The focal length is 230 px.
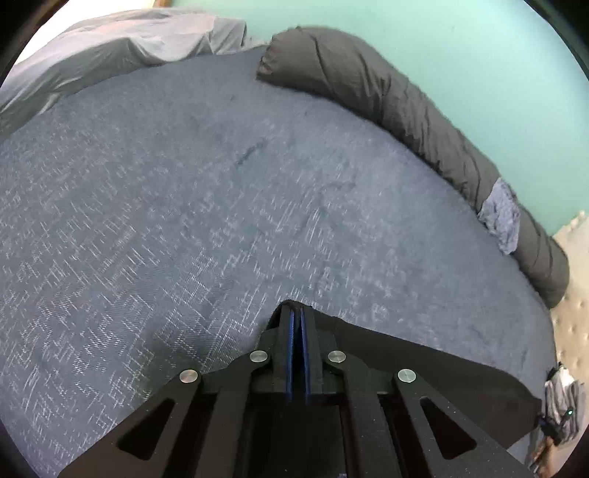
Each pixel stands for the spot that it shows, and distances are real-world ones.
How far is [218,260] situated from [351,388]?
148 mm

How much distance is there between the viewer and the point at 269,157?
0.951ft

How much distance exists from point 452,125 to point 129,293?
3.172 feet

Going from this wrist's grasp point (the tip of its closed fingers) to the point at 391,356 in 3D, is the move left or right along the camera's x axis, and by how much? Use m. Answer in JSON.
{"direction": "right", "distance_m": 0.083}

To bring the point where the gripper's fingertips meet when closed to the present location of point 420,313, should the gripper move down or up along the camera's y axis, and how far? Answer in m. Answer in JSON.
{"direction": "down", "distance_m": 0.046}

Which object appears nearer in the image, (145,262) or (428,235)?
(145,262)

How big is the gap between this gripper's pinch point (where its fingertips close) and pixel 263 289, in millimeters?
59

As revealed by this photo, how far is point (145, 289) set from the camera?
0.140 metres

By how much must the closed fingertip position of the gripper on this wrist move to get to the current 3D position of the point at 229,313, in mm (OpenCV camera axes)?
(-49, 14, 30)

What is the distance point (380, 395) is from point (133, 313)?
159mm

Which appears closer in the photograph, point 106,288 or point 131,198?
point 106,288

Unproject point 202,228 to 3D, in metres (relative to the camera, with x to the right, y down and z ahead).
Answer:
(-0.083, -0.018, 0.189)

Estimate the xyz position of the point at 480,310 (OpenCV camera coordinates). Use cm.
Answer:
(36.1, 12.0, 31.6)

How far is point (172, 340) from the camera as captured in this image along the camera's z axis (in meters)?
0.131

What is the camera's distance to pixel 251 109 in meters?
0.359

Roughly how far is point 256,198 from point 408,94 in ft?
2.013

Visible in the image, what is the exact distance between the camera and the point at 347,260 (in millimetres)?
242

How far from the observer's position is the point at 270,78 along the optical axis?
465mm

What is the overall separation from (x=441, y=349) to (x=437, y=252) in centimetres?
17.6

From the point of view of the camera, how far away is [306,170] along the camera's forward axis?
308mm

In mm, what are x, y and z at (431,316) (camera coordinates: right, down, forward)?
(182, 89, 252)

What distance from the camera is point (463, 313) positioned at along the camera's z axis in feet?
0.937

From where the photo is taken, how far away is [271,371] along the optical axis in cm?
7.6

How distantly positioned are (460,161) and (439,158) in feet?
0.313

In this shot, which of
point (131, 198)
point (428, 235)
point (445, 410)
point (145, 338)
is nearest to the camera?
point (445, 410)

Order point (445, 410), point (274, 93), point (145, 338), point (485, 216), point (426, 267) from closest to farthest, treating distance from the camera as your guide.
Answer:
point (445, 410) → point (145, 338) → point (426, 267) → point (274, 93) → point (485, 216)

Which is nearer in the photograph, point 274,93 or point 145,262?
point 145,262
